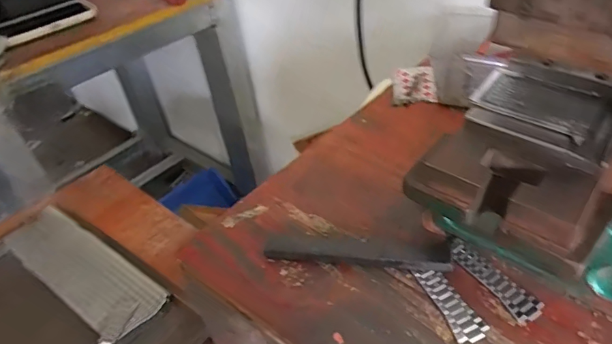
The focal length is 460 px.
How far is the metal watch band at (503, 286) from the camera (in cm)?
35.9
